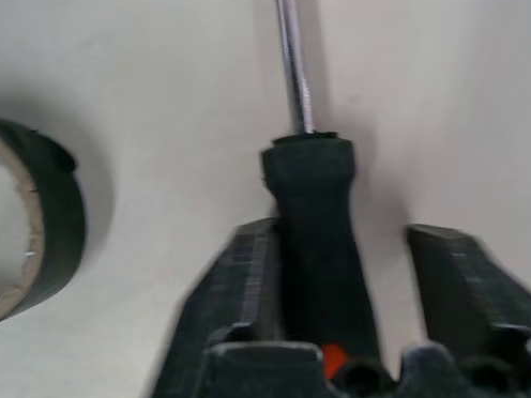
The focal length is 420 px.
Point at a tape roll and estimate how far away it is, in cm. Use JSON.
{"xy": [41, 168], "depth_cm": 9.1}
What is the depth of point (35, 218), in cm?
8.9
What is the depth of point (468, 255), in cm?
8.1
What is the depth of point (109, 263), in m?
0.107
